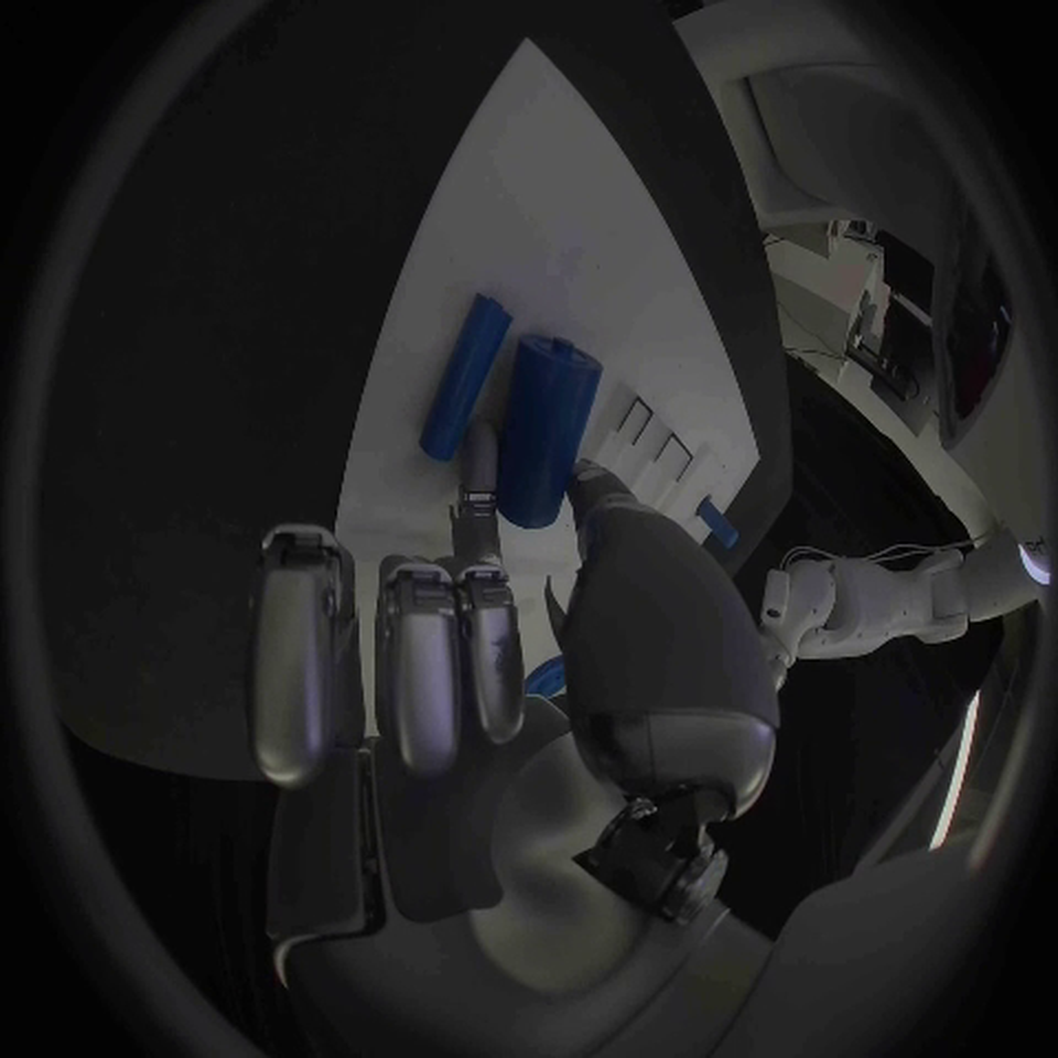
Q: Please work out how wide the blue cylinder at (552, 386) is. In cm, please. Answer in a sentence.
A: The real width of the blue cylinder at (552, 386) is roughly 3.0 cm.
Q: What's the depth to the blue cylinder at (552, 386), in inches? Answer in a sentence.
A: The blue cylinder at (552, 386) is at a depth of 3.9 in.
